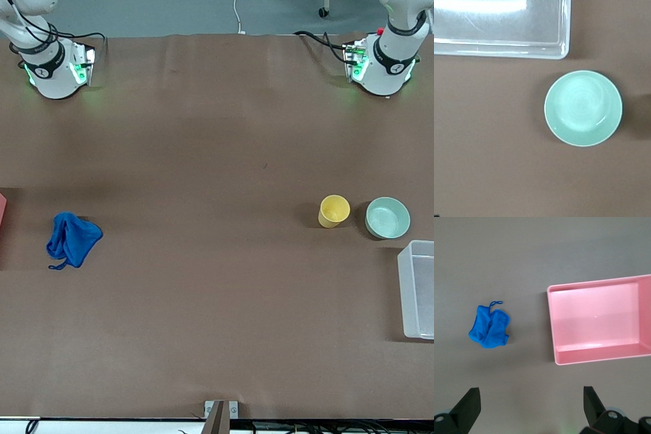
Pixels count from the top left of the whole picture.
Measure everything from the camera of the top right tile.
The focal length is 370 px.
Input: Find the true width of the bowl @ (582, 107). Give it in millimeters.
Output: about 125 mm
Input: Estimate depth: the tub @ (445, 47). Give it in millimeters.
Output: about 579 mm
